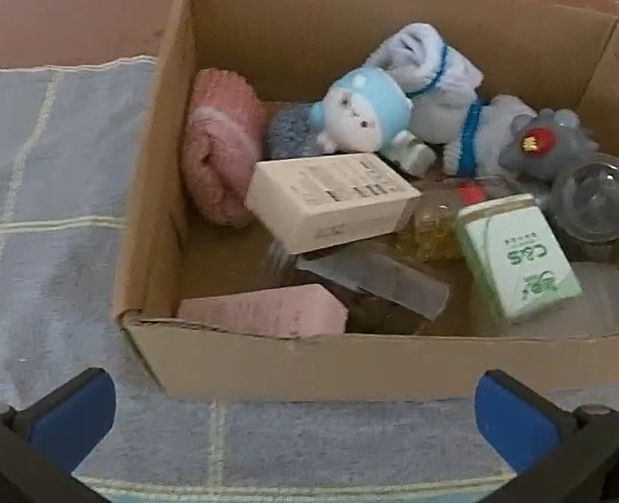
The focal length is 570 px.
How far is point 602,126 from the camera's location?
1.142ft

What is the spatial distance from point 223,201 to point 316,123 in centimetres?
6.8

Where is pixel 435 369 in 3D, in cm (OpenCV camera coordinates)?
(5.1, 4.8, 22.3)

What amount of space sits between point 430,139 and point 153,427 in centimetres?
23.5

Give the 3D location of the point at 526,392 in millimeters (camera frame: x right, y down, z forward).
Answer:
(49, 32, 118)

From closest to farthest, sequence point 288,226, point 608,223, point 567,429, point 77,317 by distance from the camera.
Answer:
point 567,429 < point 288,226 < point 608,223 < point 77,317

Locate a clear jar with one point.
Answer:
[597, 195]

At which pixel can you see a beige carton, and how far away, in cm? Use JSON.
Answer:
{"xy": [329, 202], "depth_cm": 24.1}

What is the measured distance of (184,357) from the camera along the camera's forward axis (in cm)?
21.4

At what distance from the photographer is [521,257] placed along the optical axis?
26.0 cm

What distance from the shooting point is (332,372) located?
224mm

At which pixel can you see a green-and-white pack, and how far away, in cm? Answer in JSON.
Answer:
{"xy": [517, 254], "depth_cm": 26.0}

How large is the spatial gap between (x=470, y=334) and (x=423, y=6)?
0.192 meters

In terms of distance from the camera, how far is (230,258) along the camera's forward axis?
1.027ft

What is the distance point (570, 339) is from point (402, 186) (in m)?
0.120

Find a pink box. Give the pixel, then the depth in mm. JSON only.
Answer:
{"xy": [264, 311], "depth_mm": 251}

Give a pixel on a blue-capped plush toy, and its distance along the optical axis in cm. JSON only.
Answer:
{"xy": [367, 110], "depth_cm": 28.0}

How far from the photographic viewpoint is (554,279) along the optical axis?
254 mm

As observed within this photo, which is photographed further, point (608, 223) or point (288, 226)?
point (608, 223)

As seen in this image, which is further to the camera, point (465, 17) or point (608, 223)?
point (465, 17)

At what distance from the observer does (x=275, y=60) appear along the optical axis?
13.44 inches

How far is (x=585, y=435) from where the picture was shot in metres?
0.084

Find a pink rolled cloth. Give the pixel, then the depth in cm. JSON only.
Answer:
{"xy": [220, 148], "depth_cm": 28.3}
